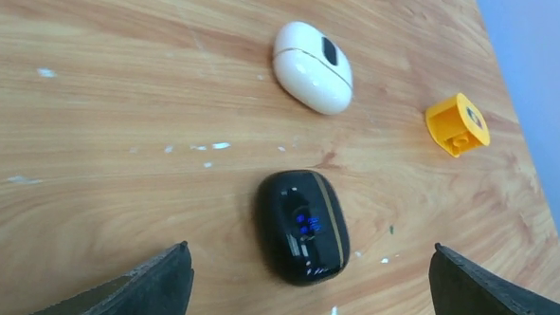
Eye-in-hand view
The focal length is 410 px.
**Question:** How far into the scene is the glossy black charging case, counting from the camera (cm)?
**Answer:** around 18 centimeters

**Question:** How wide should I open the fingers to get around the glossy black charging case (cm)?
**Answer:** around 4 centimeters

